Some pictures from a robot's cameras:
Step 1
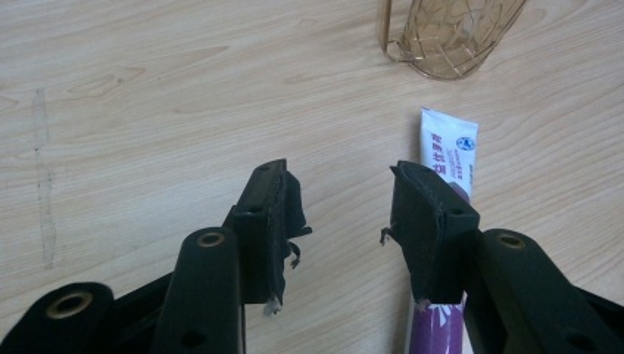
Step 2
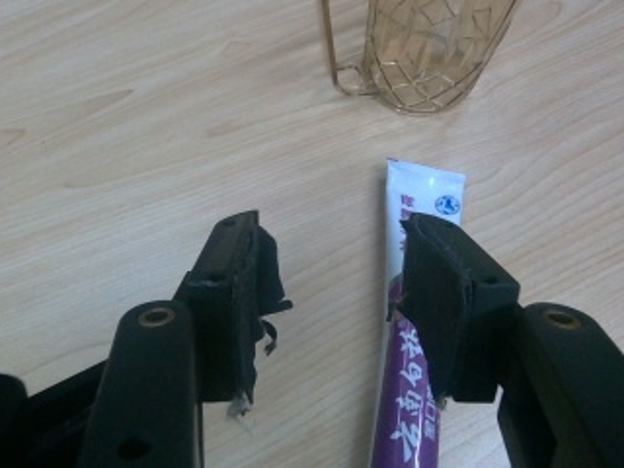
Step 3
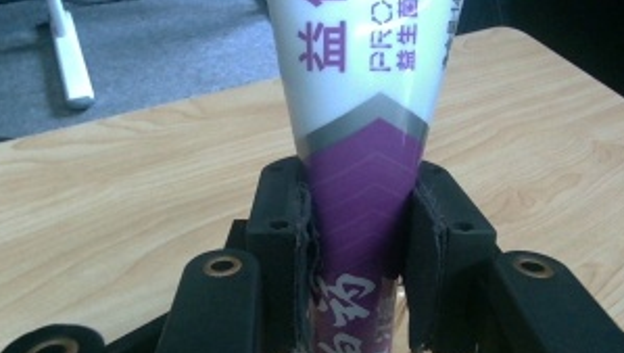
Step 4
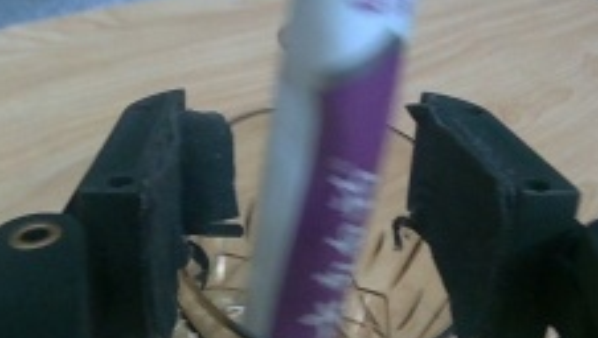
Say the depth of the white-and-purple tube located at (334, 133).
Looks like 11.6 cm.
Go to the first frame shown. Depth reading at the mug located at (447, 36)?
It's roughly 23.0 cm from the lens.
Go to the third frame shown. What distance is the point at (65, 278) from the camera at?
Somewhere near 23.7 cm.
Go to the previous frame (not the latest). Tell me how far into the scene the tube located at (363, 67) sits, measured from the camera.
Its depth is about 8.2 cm.
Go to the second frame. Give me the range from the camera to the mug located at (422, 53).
The mug located at (422, 53) sits about 22.1 cm away.
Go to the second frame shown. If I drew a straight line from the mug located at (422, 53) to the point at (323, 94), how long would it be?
Somewhere around 6.9 cm.
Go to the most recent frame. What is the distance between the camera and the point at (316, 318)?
13.1 cm, roughly.
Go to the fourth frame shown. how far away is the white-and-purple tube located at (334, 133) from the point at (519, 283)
I'd say 4.6 cm.
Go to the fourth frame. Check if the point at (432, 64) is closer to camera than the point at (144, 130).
no
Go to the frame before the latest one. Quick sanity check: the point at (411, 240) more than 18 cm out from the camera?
no
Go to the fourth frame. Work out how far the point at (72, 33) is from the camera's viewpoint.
I'd estimate 33.1 cm.
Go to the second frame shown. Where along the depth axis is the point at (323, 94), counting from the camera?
Maybe 26.8 cm.
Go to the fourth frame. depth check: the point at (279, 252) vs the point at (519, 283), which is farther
That would be the point at (279, 252).
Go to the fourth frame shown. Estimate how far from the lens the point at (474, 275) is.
Roughly 8.8 cm.
